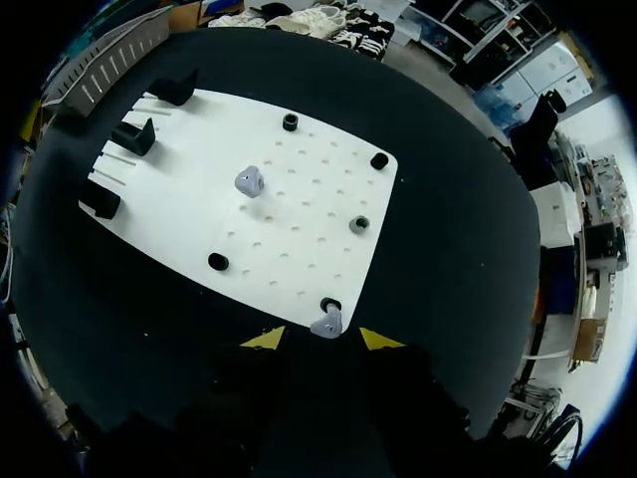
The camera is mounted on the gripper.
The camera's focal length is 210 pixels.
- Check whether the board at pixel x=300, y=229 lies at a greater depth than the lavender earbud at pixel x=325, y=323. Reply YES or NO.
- YES
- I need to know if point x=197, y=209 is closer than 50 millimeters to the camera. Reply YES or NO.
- NO
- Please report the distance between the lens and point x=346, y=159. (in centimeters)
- Point x=346, y=159 sits about 16.0 centimeters away.
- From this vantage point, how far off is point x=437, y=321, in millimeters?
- 171 millimeters, roughly.
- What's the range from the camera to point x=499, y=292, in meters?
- It's about 0.200 meters away.
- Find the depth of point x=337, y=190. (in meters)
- 0.155 meters.
